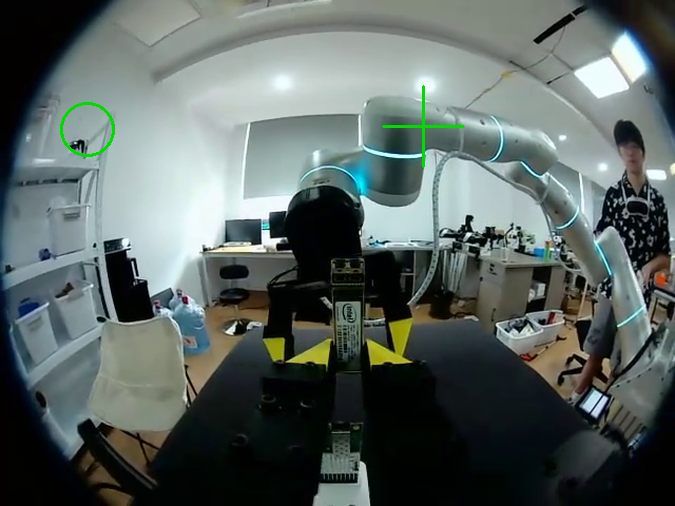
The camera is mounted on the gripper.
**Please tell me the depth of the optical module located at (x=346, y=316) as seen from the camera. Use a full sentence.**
The optical module located at (x=346, y=316) is at a depth of 0.1 m.

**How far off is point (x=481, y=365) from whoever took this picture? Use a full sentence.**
The distance between the camera and point (x=481, y=365) comes out to 0.4 m.

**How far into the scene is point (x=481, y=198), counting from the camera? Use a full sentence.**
The distance between the camera and point (x=481, y=198) comes out to 2.7 m.

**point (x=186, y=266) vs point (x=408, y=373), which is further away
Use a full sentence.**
Of point (x=186, y=266) and point (x=408, y=373), the one sitting further away is point (x=186, y=266).

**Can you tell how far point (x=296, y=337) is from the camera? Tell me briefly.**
Looking through the camera, point (x=296, y=337) is about 0.5 m away.

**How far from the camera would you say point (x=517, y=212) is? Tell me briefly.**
Point (x=517, y=212) sits 2.5 m from the camera.

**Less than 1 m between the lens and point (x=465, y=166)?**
No

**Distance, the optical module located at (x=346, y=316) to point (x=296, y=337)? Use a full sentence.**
The actual distance between the optical module located at (x=346, y=316) and point (x=296, y=337) is close to 0.5 m.

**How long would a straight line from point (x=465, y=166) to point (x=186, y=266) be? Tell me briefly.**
Going straight from point (x=465, y=166) to point (x=186, y=266) covers 3.9 m.

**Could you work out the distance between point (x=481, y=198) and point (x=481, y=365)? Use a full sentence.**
The real-world distance between point (x=481, y=198) and point (x=481, y=365) is approximately 3.0 m.

